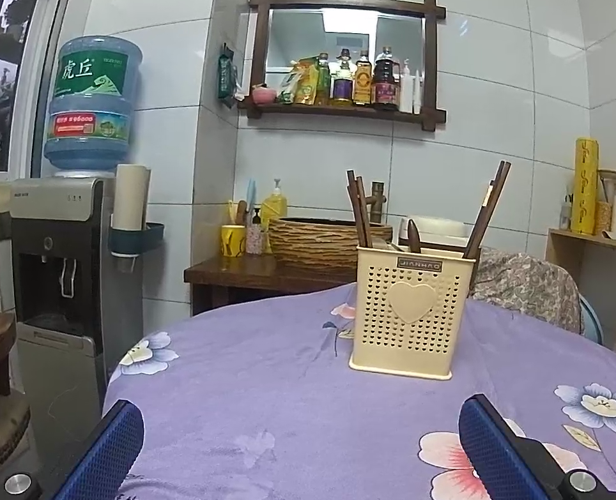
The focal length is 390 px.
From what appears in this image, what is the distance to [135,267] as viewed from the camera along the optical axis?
1082mm

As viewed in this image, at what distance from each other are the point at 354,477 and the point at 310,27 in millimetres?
1560

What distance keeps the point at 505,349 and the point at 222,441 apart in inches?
18.39

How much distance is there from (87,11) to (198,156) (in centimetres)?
75.8

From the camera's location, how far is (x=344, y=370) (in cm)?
46.4

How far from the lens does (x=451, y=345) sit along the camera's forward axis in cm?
44.5

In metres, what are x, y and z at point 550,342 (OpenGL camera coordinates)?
(0.428, -0.152, -0.582)

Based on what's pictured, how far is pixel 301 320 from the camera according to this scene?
63.8 centimetres

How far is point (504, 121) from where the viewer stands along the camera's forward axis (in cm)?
136.1

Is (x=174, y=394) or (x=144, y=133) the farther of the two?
(x=144, y=133)

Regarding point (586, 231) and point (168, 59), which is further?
point (586, 231)

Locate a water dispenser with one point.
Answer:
[73, 269]

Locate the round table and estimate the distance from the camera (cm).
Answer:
(364, 499), 24.1 cm

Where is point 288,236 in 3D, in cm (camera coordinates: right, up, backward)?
(-5.4, 3.7, -109.0)

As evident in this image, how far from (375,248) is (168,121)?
86.6 centimetres

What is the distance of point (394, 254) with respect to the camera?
44.3cm

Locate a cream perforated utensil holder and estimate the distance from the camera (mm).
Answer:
(407,313), 450 mm

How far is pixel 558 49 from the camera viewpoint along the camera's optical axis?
128.6cm

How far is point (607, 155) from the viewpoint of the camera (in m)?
1.196

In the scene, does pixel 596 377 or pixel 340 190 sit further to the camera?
pixel 340 190
